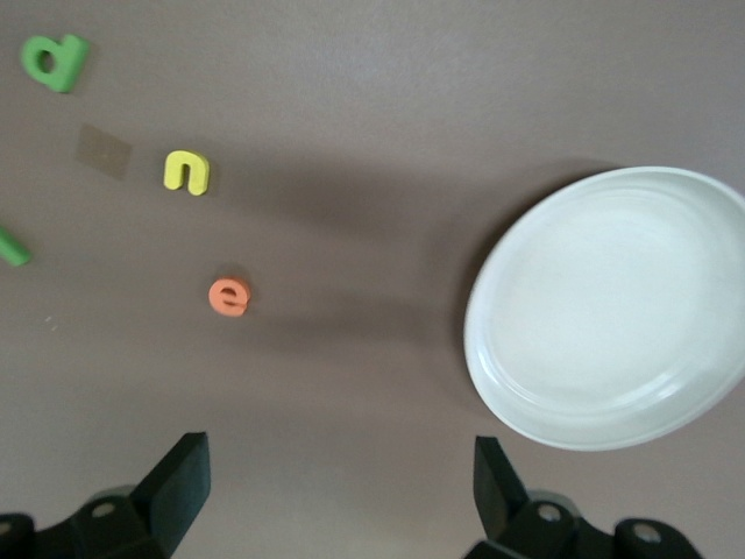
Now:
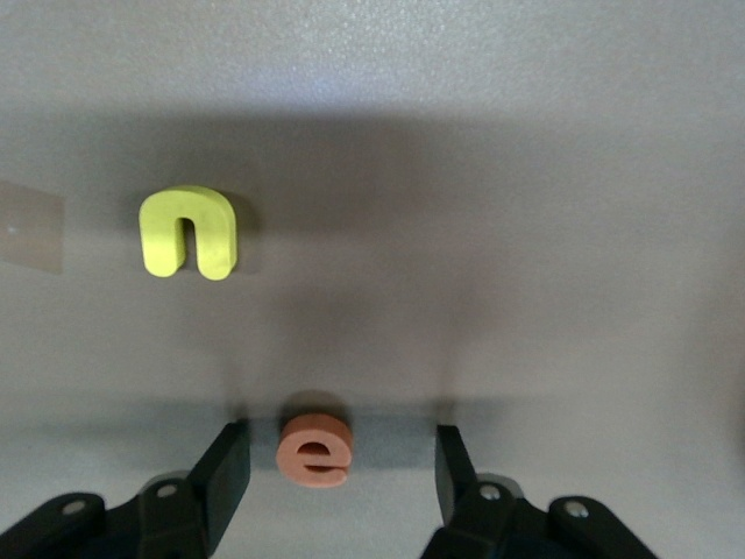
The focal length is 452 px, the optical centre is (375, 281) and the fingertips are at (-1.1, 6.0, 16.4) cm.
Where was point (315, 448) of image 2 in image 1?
[229, 291]
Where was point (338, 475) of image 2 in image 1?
[239, 309]
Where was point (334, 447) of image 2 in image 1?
[239, 292]
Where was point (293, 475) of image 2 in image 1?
[216, 306]
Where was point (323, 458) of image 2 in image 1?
[232, 298]
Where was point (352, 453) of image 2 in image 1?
[248, 297]
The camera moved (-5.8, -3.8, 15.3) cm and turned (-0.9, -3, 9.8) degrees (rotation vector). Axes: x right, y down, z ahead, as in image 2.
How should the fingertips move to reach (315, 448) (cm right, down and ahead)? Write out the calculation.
In image 1: (229, 291)
Lens distortion: small
Without the rotation = (229, 291) rotated by (0.9, 3, -9.8) degrees = (258, 306)
Parallax in y = 306 - 448 = -142 px
Pixels from centre = 306 - 281 = 25 px
Depth = (focal length × move down - pixels from centre × move ahead) / parallax = (452 × (-3.8) - 25 × 15.3) / (-142) = (-1717.6 - 382.5) / (-142) = -2100.1 / (-142) = 14.8 cm
Right of the camera = (x - centre x) × depth / focal length = (315 - 375) × 14.8 / 452 = -2.0 cm
Down from the camera = (y - centre y) × depth / focal length = (448 - 281) × 14.8 / 452 = 5.5 cm
From the fingertips = (right, down, depth) - fingertips = (-2.0, 5.5, 14.8) - (-1.1, 6.0, 16.4) = (-0.9, -0.5, -1.6) cm
Would closing now pinch that exact spot? yes
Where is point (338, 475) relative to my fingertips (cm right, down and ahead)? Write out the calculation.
In image 1: (239, 309)
Lens distortion: small
Without the rotation = (239, 309) rotated by (0.9, 3, -9.8) degrees = (270, 322)
Parallax in y = 322 - 475 = -153 px
Pixels from centre = 322 - 281 = 41 px
Depth = (focal length × move down - pixels from centre × move ahead) / parallax = (452 × (-3.8) - 41 × 15.3) / (-153) = (-1717.6 - 627.3) / (-153) = -2344.9 / (-153) = 15.3 cm
Right of the camera = (x - centre x) × depth / focal length = (338 - 375) × 15.3 / 452 = -1.3 cm
Down from the camera = (y - centre y) × depth / focal length = (475 - 281) × 15.3 / 452 = 6.6 cm
From the fingertips = (right, down, depth) - fingertips = (-1.3, 6.6, 15.3) - (-1.1, 6.0, 16.4) = (-0.2, 0.6, -1.1) cm
Would closing now pinch that exact spot? yes
